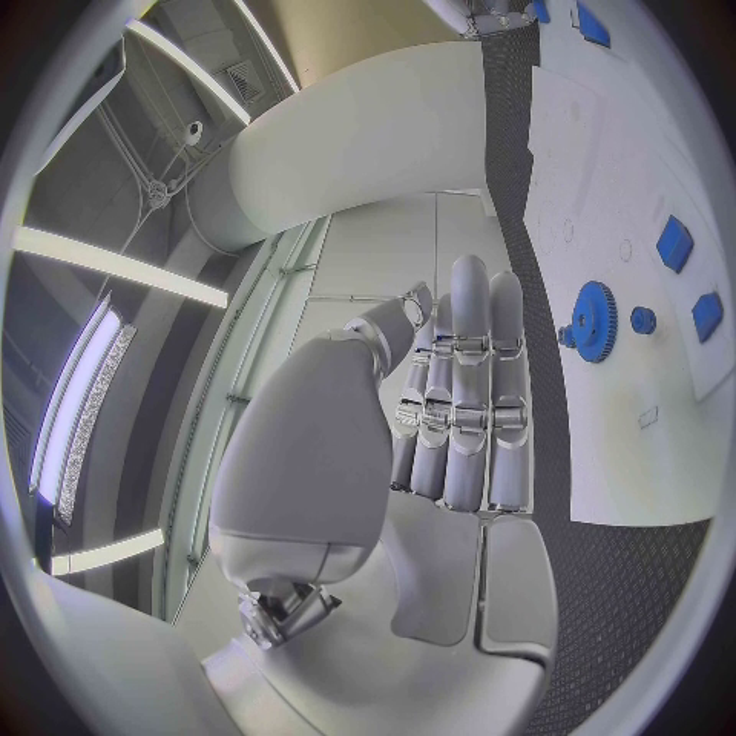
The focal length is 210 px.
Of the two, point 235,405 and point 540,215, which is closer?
point 540,215

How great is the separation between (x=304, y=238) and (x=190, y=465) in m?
1.892

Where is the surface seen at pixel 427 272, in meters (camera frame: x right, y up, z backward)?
(0.326, 0.460, -1.142)

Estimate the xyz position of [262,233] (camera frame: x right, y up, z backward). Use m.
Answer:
(-0.840, 0.856, -1.375)

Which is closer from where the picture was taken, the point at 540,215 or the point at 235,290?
the point at 540,215

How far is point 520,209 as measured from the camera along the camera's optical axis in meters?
0.278

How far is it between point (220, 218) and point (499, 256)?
6.603ft

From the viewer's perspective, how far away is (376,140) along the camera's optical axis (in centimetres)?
79.4

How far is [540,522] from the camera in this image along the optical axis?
0.738 ft

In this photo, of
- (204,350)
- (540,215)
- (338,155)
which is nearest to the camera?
(540,215)

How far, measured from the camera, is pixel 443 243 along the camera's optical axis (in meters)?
1.166

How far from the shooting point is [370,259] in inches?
51.60

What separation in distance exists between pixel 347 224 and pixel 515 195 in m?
1.476

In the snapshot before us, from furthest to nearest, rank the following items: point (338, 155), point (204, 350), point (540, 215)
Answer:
point (204, 350)
point (338, 155)
point (540, 215)

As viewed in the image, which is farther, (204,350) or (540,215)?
(204,350)

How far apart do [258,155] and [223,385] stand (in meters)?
1.283

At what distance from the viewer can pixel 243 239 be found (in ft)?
4.699

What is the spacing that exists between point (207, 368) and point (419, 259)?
1537 mm

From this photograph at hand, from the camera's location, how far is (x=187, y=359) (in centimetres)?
125.3

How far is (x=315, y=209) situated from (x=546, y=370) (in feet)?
4.580

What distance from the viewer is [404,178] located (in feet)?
3.062

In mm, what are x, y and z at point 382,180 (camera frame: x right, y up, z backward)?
(64, 832, -962)

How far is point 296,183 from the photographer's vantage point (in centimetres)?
104.1
